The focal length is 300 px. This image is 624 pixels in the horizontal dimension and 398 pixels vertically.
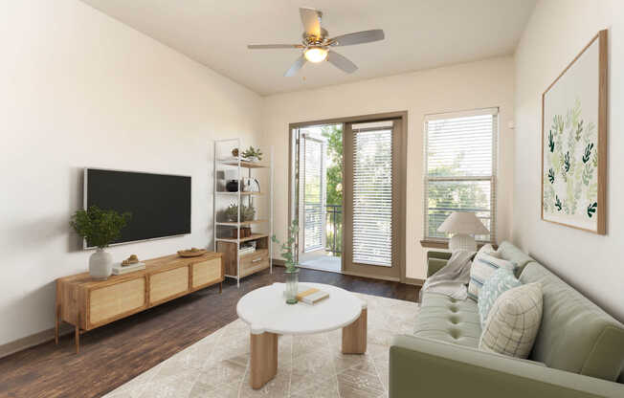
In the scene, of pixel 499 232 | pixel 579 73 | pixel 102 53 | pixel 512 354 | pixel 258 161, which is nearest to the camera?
pixel 512 354

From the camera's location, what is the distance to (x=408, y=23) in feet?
9.64

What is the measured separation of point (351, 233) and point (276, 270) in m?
1.34

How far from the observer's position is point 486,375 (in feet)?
3.34

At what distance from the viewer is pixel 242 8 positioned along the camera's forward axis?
271 cm

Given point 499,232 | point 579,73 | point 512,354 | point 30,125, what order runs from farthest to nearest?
point 499,232
point 30,125
point 579,73
point 512,354

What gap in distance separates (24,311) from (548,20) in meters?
4.57

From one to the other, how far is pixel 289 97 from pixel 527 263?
4.10 meters

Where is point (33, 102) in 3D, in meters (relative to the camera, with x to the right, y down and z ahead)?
(-2.17, -0.75, 2.34)

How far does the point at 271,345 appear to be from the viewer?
6.29ft

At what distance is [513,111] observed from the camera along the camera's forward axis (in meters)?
3.53

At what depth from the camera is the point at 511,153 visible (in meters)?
3.54

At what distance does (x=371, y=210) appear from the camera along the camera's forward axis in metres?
4.46

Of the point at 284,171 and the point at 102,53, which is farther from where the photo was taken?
the point at 284,171

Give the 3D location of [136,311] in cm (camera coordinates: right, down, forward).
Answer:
(-155, 99, 264)

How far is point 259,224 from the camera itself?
16.6 ft

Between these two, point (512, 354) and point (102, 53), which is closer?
point (512, 354)

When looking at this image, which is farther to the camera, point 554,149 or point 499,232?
point 499,232

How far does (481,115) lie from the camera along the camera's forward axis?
371 cm

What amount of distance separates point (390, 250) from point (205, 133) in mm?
3057

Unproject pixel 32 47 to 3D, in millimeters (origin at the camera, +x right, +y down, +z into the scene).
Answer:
(-2174, -1178, 2320)

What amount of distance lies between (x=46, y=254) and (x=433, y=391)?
9.55 ft

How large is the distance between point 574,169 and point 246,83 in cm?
417
